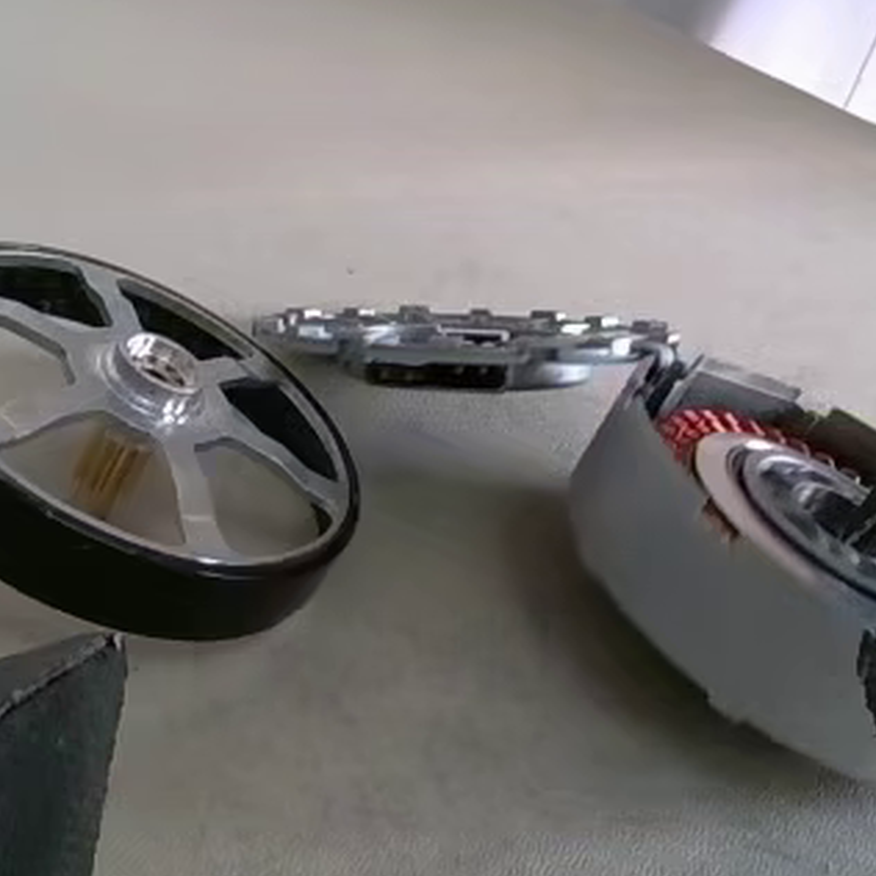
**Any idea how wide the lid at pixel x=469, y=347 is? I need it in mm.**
roughly 18mm

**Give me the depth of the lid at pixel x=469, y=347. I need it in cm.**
roughly 22.9cm

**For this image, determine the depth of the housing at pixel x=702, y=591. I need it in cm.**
roughly 18.4cm

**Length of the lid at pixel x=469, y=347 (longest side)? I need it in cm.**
roughly 8.6cm

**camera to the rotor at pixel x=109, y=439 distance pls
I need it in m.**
roughly 0.187m

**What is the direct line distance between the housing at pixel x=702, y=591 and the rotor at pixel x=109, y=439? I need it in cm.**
roughly 10.4cm

